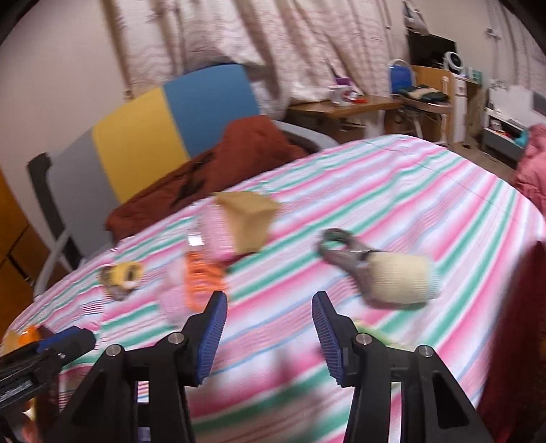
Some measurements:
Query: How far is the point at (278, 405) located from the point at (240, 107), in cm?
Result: 101 centimetres
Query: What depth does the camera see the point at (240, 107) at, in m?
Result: 0.88 metres
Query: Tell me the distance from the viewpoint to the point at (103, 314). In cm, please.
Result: 26 centimetres
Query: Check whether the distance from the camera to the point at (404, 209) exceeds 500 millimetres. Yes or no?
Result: no
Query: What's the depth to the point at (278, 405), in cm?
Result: 14 centimetres
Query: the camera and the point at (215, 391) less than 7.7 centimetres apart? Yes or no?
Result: no
